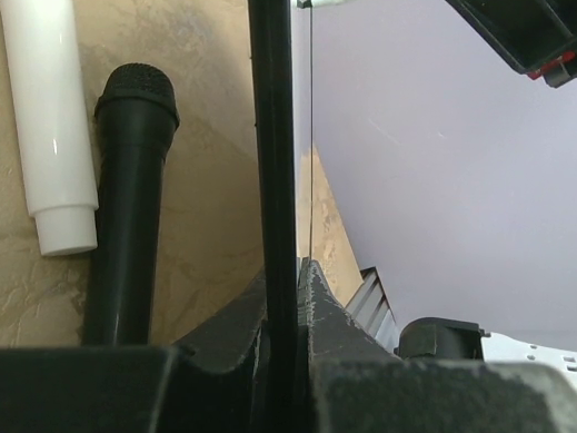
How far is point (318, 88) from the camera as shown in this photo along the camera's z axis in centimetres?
65.7

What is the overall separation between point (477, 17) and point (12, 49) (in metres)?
0.223

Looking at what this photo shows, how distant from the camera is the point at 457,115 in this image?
584mm

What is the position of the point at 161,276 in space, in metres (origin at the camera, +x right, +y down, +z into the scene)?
(-0.082, 0.039, 0.290)

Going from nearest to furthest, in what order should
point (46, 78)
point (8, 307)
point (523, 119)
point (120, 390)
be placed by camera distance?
point (120, 390) < point (8, 307) < point (46, 78) < point (523, 119)

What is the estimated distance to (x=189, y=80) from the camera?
1.275 feet

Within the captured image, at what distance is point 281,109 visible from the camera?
6.6cm

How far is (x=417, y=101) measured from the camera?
60.3 centimetres

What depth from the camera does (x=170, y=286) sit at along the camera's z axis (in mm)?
295

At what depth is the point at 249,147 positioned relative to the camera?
45.0 centimetres

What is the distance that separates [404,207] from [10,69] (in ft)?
1.724

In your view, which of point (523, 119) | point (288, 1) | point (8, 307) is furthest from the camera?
point (523, 119)

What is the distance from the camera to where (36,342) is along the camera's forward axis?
0.686 ft

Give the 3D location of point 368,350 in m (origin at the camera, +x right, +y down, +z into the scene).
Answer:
(0.014, 0.023, 0.075)

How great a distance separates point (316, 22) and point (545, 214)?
1.403ft

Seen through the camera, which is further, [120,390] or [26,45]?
[26,45]

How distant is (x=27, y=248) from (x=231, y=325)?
0.175 meters

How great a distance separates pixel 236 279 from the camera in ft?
1.188

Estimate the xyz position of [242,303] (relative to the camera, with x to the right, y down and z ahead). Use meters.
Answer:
(-0.010, 0.020, 0.102)

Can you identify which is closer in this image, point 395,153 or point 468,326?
point 468,326

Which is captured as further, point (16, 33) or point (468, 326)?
point (468, 326)

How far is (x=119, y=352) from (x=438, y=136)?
24.47 inches

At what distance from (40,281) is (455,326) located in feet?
1.009
